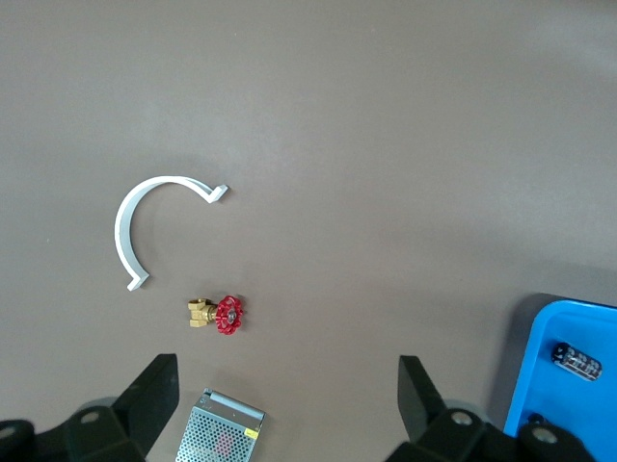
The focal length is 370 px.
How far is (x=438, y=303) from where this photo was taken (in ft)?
1.625

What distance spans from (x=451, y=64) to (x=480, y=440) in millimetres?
463

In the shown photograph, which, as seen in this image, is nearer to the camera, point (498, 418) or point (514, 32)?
point (514, 32)

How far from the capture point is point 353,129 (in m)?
0.479

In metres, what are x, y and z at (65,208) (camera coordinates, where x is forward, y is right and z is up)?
(0.540, -0.359, 0.039)

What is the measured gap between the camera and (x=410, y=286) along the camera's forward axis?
49.7 centimetres

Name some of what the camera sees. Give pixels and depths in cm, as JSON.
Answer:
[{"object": "capacitor", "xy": [576, 362], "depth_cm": 45.0}, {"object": "red-handled valve", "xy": [220, 315], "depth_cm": 48.4}]

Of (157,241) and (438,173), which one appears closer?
(438,173)

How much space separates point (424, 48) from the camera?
0.457 metres

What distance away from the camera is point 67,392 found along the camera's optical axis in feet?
1.898

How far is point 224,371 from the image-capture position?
0.544m

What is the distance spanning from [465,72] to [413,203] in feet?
0.561

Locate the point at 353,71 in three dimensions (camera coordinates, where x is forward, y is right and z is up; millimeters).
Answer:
(470, 53, 207)

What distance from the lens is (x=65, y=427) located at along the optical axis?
0.101m

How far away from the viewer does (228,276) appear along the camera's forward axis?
1.721ft

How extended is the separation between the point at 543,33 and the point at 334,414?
1.840ft

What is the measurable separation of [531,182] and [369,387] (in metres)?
0.345
